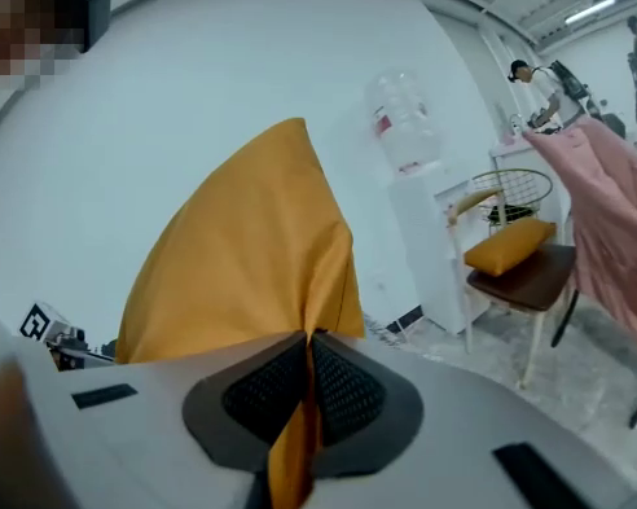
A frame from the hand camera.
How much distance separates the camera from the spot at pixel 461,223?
About 0.783 meters from the camera.
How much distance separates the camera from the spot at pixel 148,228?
About 0.684 meters from the camera.
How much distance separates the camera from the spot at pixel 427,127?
About 0.695 meters from the camera.
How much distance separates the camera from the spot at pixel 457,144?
About 1.054 meters from the camera.
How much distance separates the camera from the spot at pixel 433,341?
About 0.938 meters from the camera.
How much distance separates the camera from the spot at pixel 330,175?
About 0.864 meters from the camera.
